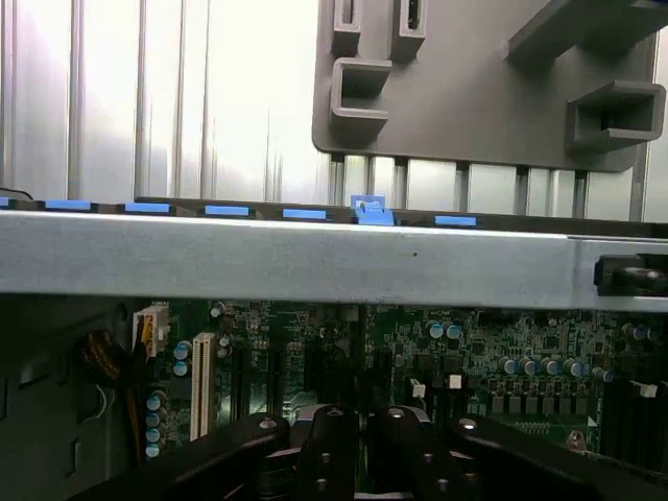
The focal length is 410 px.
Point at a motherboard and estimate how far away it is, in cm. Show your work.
Location: (534, 371)
Endpoints: (149, 379), (645, 372)
Size in the image = sqrt((645 - 149)**2 + (379 - 372)**2) = 496 px
Real size ~ 30.0 cm
Depth = focal length * real size / size in the image = 410 * 30.0 / 496 = 24.8 cm
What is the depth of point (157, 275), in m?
0.09
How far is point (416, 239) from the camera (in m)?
0.09
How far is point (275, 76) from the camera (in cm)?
25.1
